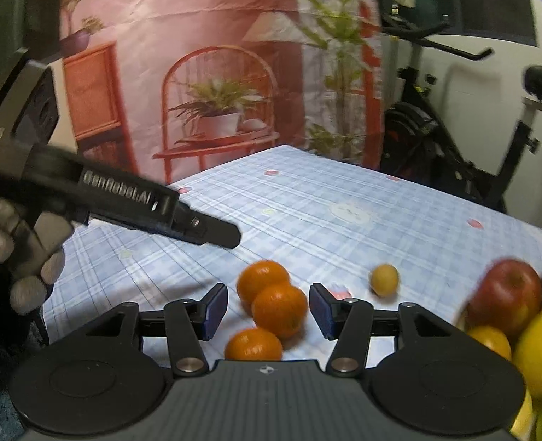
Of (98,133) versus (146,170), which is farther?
(146,170)

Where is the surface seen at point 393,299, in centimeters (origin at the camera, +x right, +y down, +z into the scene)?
(10.4, 6.6, 20.0)

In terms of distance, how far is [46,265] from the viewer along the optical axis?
4.83 inches

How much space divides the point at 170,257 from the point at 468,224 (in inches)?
14.78

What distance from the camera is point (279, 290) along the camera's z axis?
0.168 meters

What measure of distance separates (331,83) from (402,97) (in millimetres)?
384

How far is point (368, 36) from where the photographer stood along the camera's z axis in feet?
2.768

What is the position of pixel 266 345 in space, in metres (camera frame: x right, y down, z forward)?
(-0.003, 0.071, 0.138)

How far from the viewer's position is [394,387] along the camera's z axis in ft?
0.150

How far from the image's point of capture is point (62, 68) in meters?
0.544

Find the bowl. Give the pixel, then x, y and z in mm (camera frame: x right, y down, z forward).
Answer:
(461, 317), at (139, 70, 146)

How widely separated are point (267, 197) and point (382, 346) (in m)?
0.267

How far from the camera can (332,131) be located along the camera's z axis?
3.297 feet

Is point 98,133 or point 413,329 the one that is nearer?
point 413,329

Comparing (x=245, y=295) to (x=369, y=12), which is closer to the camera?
(x=245, y=295)

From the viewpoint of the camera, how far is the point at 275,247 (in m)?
0.277

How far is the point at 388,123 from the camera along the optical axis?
110.8 cm

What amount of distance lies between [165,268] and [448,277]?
28.3 centimetres
